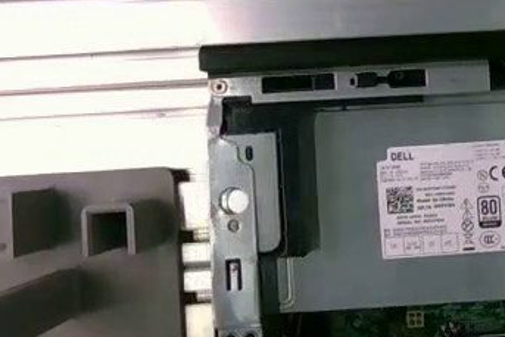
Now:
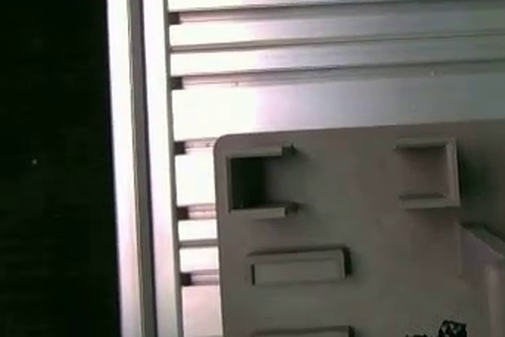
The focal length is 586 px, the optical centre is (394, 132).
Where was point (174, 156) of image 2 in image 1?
out of view
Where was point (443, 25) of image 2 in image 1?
[63, 80]
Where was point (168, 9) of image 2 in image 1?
out of view
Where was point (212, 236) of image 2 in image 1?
out of view
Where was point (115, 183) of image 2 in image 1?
out of view
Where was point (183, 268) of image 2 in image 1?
out of view
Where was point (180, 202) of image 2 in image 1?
out of view
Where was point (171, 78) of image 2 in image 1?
out of view
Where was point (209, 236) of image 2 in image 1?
out of view
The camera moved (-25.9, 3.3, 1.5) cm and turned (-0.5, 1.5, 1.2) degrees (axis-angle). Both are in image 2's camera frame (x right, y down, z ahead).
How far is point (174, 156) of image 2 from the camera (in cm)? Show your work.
Match in image 1: out of view, so can't triangulate
Estimated depth ~ 35.6 cm
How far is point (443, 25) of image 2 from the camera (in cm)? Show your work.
Match in image 1: (63, 80)
Lens distortion: small
With the camera's turn undone = (63, 80) rotated by (0.5, -1.5, -1.2) degrees = (41, 81)
Shift in x = 41 - 443 = -402 px
Pixels from centre = 41 - 394 = -353 px
Depth = (focal length * move right - pixels from centre * move ahead) / shift = (586 * (-25.9) - (-353) * 1.5) / (-402) = (-15177.4 - (-529.5)) / (-402) = -14647.9 / (-402) = 36.4 cm
